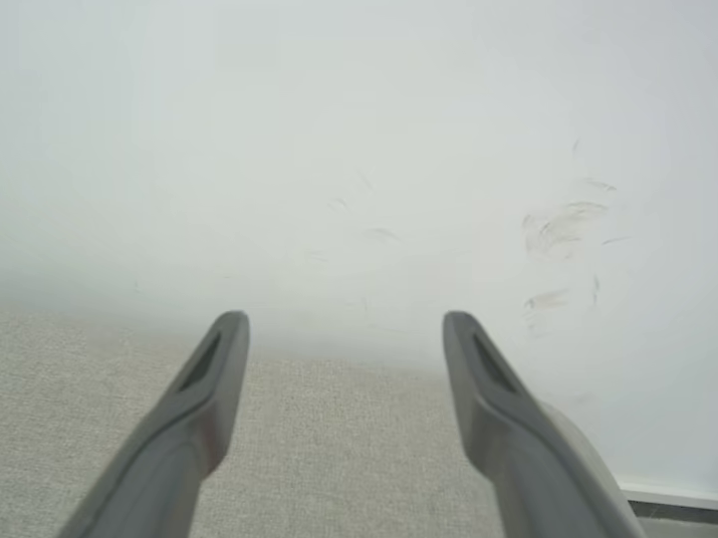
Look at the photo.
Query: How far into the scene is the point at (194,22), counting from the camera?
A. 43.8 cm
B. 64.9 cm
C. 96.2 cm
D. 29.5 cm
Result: A
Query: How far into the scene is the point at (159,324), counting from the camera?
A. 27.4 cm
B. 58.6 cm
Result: B
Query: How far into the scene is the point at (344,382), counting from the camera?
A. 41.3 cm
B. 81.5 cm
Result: A
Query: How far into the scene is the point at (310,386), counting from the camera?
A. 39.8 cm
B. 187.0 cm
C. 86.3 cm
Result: A
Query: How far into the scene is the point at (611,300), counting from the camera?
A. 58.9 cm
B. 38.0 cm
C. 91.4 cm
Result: A
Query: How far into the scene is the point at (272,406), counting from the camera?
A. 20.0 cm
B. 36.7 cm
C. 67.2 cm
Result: B
